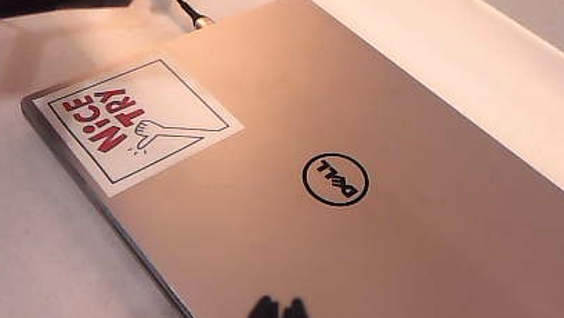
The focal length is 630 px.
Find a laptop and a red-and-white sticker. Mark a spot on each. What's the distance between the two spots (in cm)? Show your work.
Laptop: at (261, 155), depth ≈ 38.0 cm
Red-and-white sticker: at (130, 123), depth ≈ 38.0 cm
Gap across the image ≈ 8.1 cm
Depth gap = 38.0 - 38.0 = 0.0 cm
Total distance = √(gap across the image² + depth gap²) = √(8.1² + 0.0²) = 8.1 cm
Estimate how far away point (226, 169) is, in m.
0.367
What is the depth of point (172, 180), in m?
0.355
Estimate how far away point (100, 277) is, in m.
0.328
